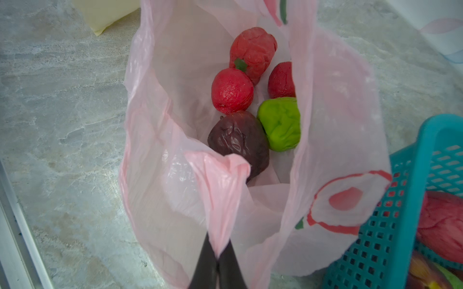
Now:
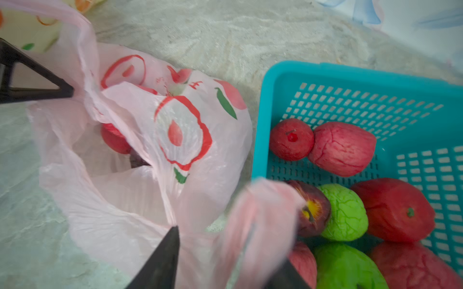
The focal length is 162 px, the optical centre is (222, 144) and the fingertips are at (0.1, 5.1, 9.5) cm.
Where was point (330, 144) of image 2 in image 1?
[453, 221]
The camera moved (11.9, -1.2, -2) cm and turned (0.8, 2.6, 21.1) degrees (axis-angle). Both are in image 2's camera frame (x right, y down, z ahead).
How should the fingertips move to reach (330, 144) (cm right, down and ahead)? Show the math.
In image 1: (453, 221)
Lens distortion: small
Without the rotation = (453, 221) rotated by (-0.8, -2.6, -21.1) degrees = (444, 137)
Disparity in x = 444 − 330 = 114 px
Pixels from centre = 444 − 222 = 222 px
Depth = (focal length × move right − pixels from centre × move ahead) / disparity = (162 × 11.9 − 222 × (-2)) / 114 = (1927.8 − (-444)) / 114 = 2371.8 / 114 = 20.8 cm
Right of the camera = (x − centre x) × depth / focal length = (330 − 222) × 20.8 / 162 = 13.9 cm
Down from the camera = (y − centre y) × depth / focal length = (144 − 144) × 20.8 / 162 = 0.0 cm
Offset = (right, down, depth) − fingertips = (13.9, 0.0, 20.8) − (0.1, 5.1, 9.5) = (13.8, -5.1, 11.3) cm
Between the fingers? no
